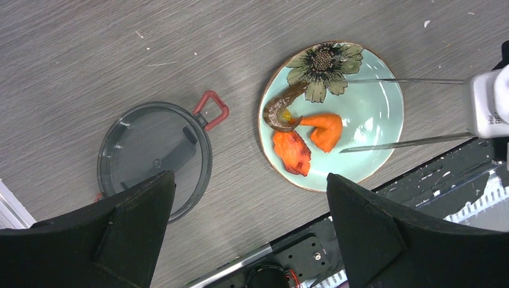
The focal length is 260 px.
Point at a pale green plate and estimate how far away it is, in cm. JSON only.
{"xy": [368, 106], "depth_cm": 35.4}
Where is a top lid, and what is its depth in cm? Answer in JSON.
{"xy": [156, 142], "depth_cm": 33.5}
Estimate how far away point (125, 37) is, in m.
0.303
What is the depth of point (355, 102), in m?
0.351
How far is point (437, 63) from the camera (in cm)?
36.0
